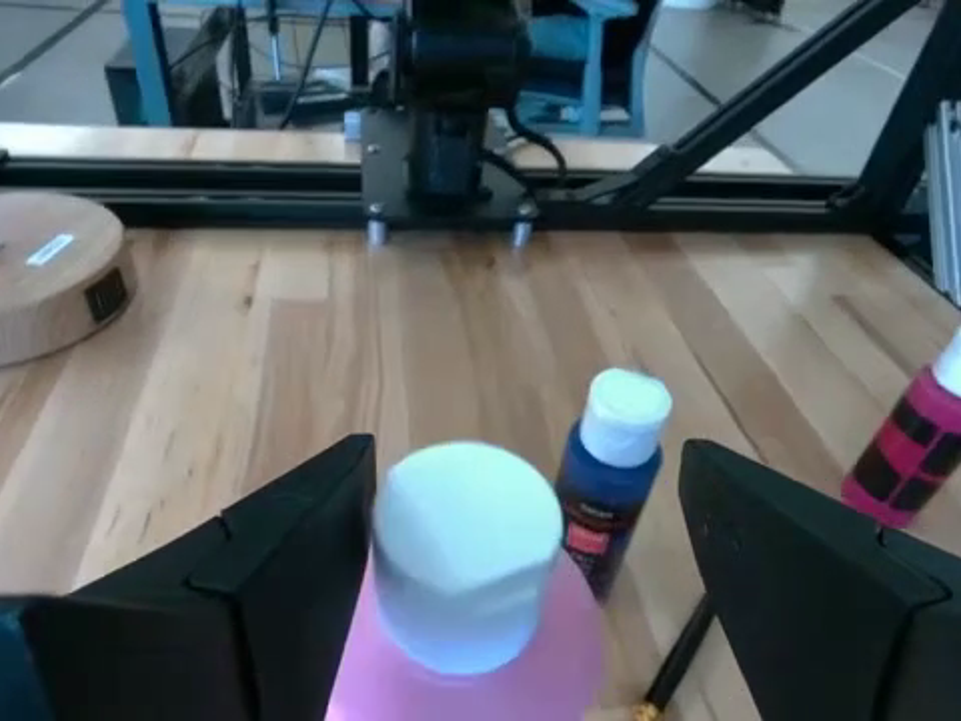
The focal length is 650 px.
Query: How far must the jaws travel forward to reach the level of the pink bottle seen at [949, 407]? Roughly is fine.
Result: 0.14 meters
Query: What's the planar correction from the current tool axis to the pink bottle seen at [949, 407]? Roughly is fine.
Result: 0.18 meters to the right / 0.05 meters down
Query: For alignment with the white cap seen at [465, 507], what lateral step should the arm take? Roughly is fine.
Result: 0.01 meters to the left
